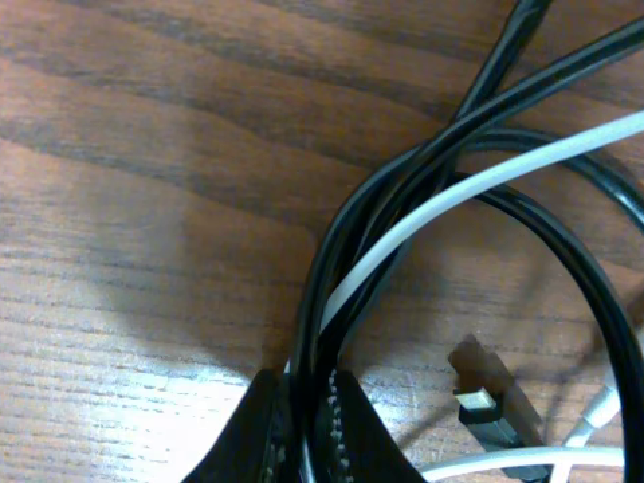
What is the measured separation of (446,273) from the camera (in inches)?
3.57

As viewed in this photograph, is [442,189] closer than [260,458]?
No

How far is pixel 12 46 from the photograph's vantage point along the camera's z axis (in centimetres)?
7.6

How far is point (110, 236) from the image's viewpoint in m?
0.087

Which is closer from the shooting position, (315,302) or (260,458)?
(260,458)

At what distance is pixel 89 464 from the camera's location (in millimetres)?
102

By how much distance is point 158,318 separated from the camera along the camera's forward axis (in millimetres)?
92

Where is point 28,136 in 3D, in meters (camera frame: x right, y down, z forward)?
(-0.056, -0.020, 0.081)

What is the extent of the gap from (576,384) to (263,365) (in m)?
0.070

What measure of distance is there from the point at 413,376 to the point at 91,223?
0.248ft

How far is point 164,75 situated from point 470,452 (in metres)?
0.106

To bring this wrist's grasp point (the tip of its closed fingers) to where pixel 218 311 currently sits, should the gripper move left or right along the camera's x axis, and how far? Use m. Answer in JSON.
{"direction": "left", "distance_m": 0.018}

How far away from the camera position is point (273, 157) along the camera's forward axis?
0.083 meters

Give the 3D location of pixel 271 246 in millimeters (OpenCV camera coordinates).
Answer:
(-10, 1, 88)

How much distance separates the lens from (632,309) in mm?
94

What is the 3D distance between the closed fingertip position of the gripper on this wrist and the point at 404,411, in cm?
2.4

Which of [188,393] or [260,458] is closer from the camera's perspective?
[260,458]

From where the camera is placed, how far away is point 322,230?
0.287 feet

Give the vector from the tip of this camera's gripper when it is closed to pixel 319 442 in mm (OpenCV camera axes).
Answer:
(4, 8, -4)

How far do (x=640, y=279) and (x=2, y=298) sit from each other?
0.135 m

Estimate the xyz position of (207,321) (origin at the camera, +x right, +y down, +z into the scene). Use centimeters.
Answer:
(-2.5, 1.7, 9.3)

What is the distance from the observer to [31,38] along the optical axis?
0.249ft

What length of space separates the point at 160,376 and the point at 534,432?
8.7 centimetres
